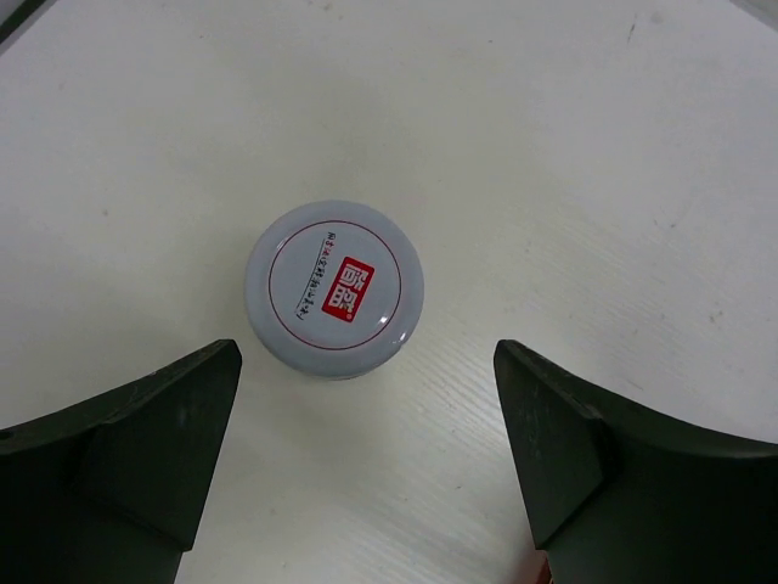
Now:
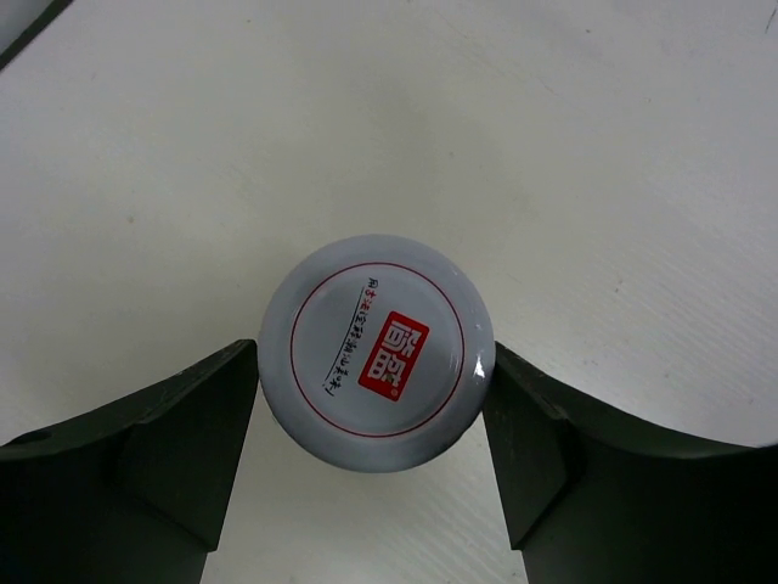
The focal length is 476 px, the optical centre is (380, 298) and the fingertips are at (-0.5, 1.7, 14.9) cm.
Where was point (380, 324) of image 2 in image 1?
[337, 266]
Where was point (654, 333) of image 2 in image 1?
[558, 283]
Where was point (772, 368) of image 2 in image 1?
[649, 304]
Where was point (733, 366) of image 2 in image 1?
[621, 305]
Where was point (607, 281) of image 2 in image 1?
[518, 243]
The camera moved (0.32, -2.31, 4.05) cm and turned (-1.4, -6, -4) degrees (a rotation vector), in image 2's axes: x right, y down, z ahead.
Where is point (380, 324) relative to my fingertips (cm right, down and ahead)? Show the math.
Same point in image 1: (337, 266)
Lens distortion: small
Without the rotation = (337, 266) rotated by (1.4, 6, 4) degrees = (390, 253)
Shift in y = 253 - 324 = -71 px
Pixels from centre = 253 - 298 = -45 px
Depth = (focal length * move down - pixels from centre * move ahead) / shift = (476 * (-2.31) - (-45) * 4.05) / (-71) = (-1099.56 - (-182.25)) / (-71) = -917.31 / (-71) = 12.9 cm
Right of the camera = (x - centre x) * depth / focal length = (380 - 380) * 12.9 / 476 = 0.0 cm
Down from the camera = (y - centre y) * depth / focal length = (324 - 298) * 12.9 / 476 = 0.7 cm
From the fingertips = (right, down, depth) - fingertips = (0.0, 0.7, 12.9) - (-0.5, 1.7, 14.9) = (0.5, -1.0, -2.0) cm
Would the fingertips close on that exact spot? no
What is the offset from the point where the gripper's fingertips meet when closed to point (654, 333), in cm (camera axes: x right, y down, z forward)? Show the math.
Same point in image 1: (558, 283)
Lens distortion: small
Without the rotation = (558, 283) rotated by (1.4, 6, 4) degrees = (619, 285)
Shift in y = 285 - 333 = -48 px
Pixels from centre = 285 - 298 = -13 px
Depth = (focal length * move down - pixels from centre * move ahead) / shift = (476 * (-2.31) - (-13) * 4.05) / (-48) = (-1099.56 - (-52.65)) / (-48) = -1046.91 / (-48) = 21.8 cm
Right of the camera ~ 12.7 cm
Down from the camera ~ 1.6 cm
From the fingertips = (right, down, depth) - fingertips = (12.7, 1.6, 21.8) - (-0.5, 1.7, 14.9) = (13.2, -0.1, 6.9) cm
Would the fingertips close on that exact spot? no
